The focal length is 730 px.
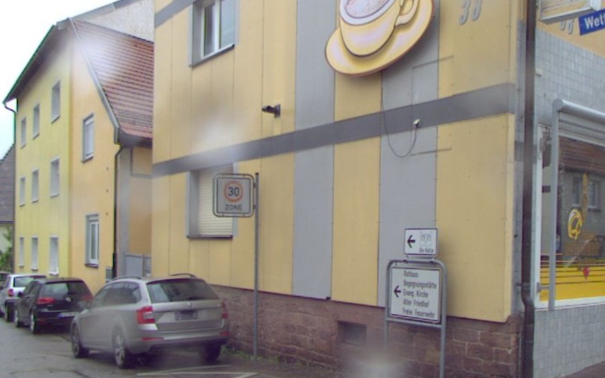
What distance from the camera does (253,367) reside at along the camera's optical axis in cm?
1077

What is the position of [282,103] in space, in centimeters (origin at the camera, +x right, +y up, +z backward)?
(-32, 131, -1185)

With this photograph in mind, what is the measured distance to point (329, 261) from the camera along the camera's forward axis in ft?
34.6

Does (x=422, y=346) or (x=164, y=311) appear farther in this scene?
(x=164, y=311)

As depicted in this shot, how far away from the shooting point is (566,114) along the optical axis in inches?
327

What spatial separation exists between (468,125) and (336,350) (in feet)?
12.5

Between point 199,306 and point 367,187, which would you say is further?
point 199,306

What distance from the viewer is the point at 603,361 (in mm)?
9097

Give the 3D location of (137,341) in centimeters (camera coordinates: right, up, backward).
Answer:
(-259, -229, -1113)

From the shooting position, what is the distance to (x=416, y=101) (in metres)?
9.12

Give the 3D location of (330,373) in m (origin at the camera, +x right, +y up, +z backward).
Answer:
(0.39, -2.50, -10.03)

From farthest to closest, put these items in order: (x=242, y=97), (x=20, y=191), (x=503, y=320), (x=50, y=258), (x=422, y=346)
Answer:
(x=20, y=191)
(x=50, y=258)
(x=242, y=97)
(x=422, y=346)
(x=503, y=320)

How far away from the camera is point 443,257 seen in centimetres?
852

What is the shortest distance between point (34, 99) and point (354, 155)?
84.9 ft

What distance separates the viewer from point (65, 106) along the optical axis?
1019 inches

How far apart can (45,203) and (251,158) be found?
19.2 metres

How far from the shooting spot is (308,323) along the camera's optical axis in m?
11.0

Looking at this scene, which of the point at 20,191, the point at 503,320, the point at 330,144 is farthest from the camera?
the point at 20,191

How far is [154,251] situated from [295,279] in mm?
6046

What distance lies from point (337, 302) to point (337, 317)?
214 millimetres

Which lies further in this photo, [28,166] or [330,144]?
[28,166]

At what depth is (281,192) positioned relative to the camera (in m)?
11.8

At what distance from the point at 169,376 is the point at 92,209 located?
13.0m
